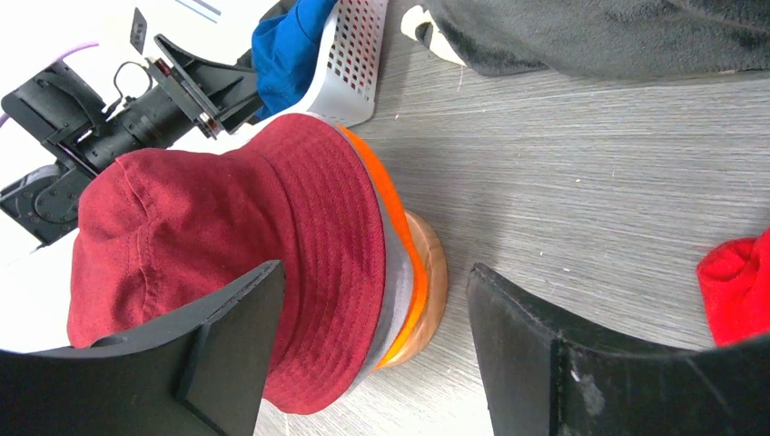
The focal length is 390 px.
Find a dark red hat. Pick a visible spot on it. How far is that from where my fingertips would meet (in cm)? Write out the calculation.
Where the fingertips would meet: at (372, 270), depth ≈ 14.9 cm
Dark red hat: at (191, 215), depth ≈ 20.4 cm
Forward = object depth − fingertip depth = 20.4 − 14.9 = 5.5 cm
Right of the fingertips ≈ -9.6 cm
Down from the fingertips ≈ -2.2 cm
Distance = √(forward² + right² + down²) = √(5.5² + (-9.6)² + (-2.2)²) = 11.3 cm
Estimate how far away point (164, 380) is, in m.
0.068
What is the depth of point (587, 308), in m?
0.257
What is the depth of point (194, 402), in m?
0.079
